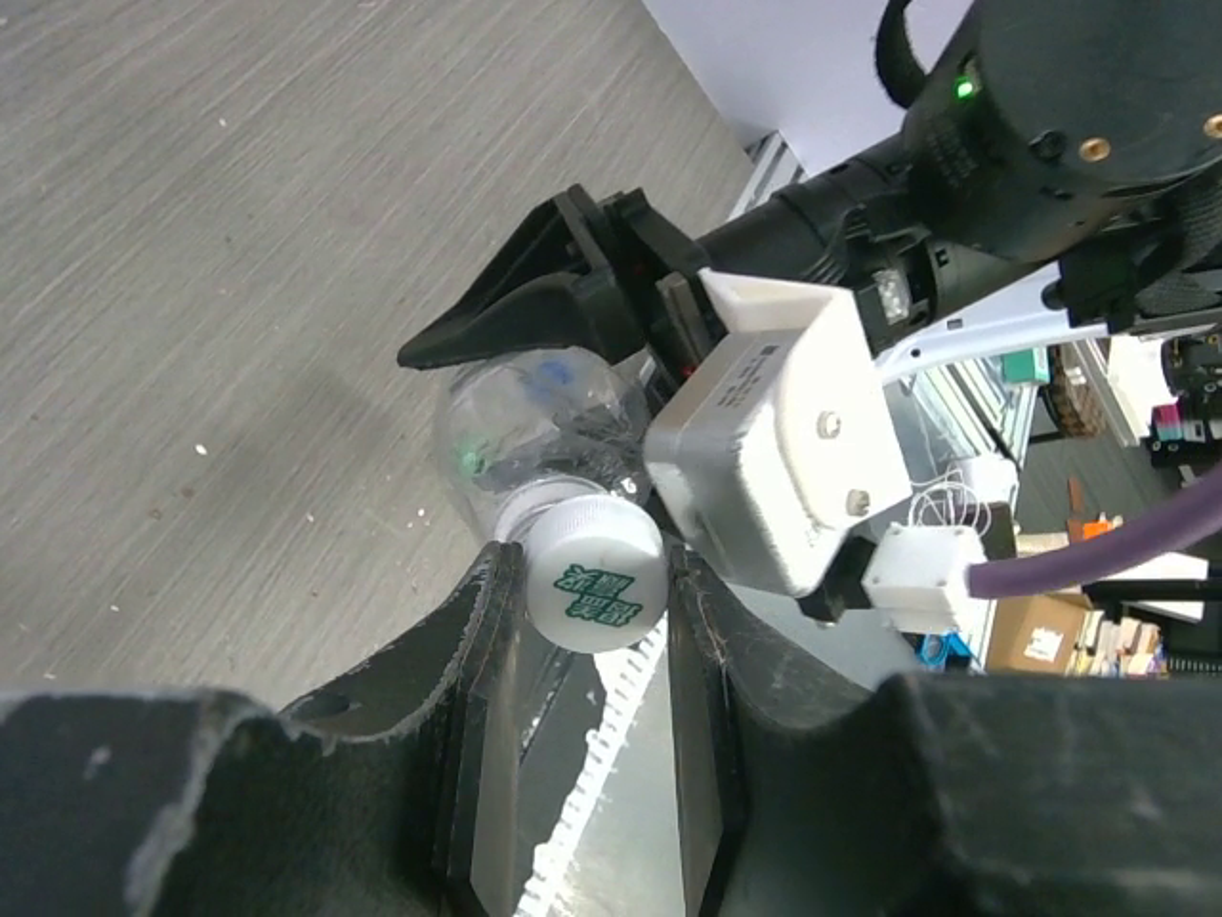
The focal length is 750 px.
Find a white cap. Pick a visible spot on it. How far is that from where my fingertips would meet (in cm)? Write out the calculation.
Where the fingertips would meet: at (595, 554), depth ≈ 14.9 cm
White cap: at (596, 558), depth ≈ 13.6 cm
Ahead = object depth − fingertip depth = 13.6 − 14.9 = -1.3 cm
Right of the fingertips ≈ 0.0 cm
Down from the fingertips ≈ -0.1 cm
Straight-line distance = √(ahead² + right² + down²) = √((-1.3)² + 0.0² + (-0.1)²) = 1.3 cm
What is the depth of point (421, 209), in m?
0.459
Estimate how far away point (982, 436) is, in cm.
94.6
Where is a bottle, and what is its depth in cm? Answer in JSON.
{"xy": [541, 428], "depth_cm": 20.8}
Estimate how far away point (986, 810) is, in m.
0.031
